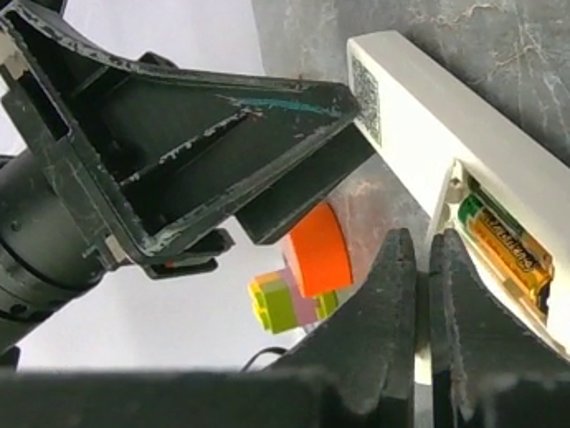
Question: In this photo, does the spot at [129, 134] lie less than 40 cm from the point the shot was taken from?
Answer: yes

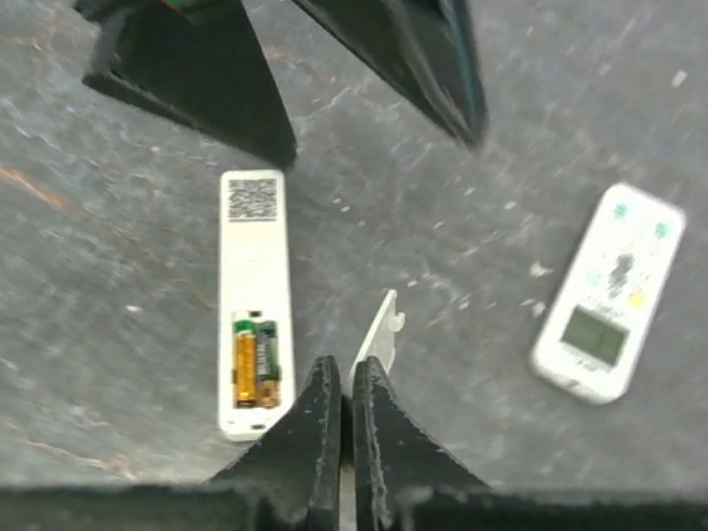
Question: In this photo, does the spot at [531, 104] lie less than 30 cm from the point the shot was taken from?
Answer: no

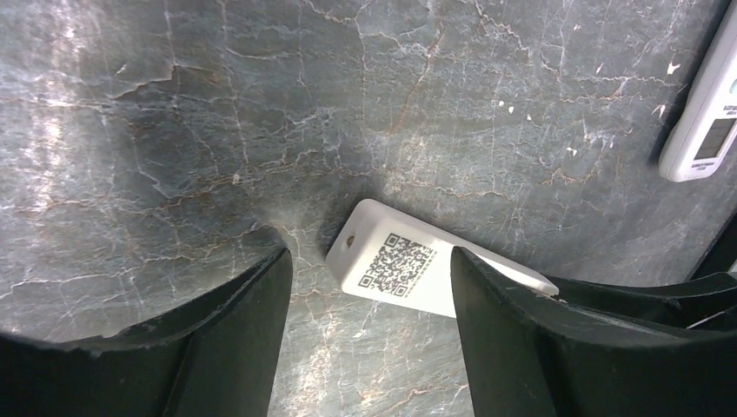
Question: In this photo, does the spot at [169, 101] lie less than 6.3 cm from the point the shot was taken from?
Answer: no

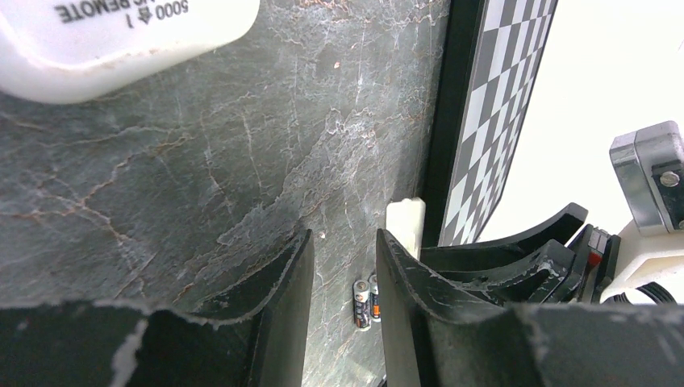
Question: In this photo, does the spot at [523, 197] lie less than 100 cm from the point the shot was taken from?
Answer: yes

